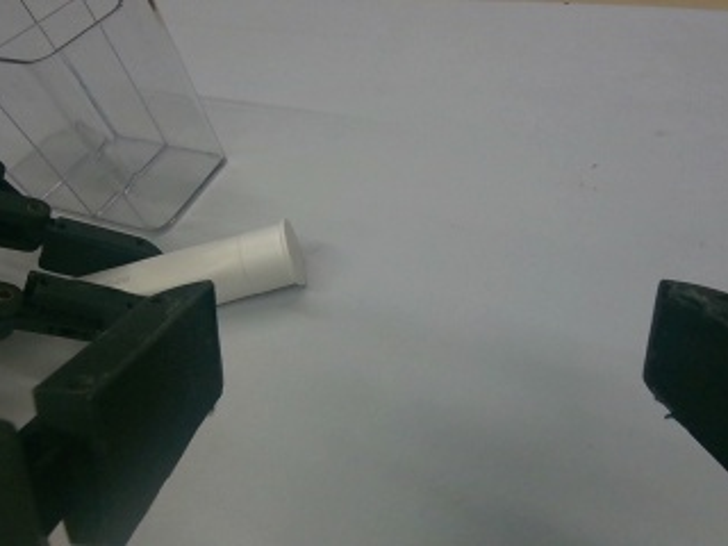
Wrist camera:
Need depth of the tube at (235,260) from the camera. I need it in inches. around 7.2 inches
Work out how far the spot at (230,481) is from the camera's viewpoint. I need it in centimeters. around 15.8 centimeters
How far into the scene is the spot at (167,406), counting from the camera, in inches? around 3.0 inches
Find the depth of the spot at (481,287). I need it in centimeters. around 18.8 centimeters
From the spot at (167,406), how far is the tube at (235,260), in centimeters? around 11.1 centimeters
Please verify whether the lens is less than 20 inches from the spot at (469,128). yes
